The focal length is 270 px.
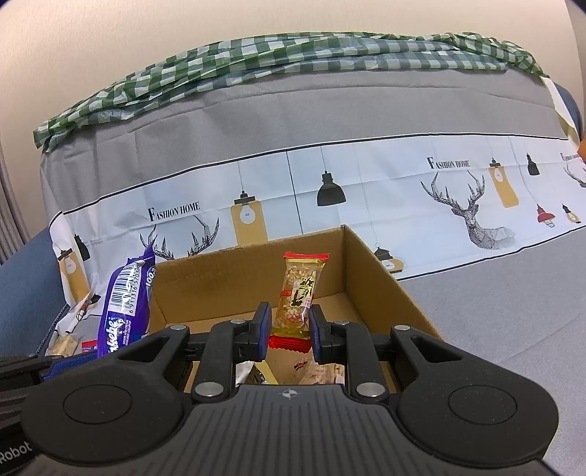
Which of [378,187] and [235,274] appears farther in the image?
[378,187]

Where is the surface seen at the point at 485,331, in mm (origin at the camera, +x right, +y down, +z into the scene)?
(267, 117, 293)

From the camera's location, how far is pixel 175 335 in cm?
8.5

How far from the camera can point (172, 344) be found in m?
0.08

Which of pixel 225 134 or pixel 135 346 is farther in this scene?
pixel 225 134

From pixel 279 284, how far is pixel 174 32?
2.440 ft

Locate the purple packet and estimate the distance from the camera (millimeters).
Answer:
[126, 304], 130 millimeters

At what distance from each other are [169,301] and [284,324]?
269 mm

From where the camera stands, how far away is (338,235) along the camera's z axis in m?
0.34

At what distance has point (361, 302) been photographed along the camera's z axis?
12.97 inches

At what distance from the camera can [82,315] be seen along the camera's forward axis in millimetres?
443

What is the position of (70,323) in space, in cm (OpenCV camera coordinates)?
(-45.6, 16.0, 41.0)

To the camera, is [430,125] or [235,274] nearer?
[235,274]

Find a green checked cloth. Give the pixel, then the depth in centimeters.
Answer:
[293,51], 47.9 centimeters

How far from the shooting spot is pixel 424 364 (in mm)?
65

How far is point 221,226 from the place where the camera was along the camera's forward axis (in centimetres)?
53.5

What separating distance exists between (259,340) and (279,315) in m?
0.05

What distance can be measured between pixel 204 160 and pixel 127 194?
193 mm

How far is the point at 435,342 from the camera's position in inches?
3.16
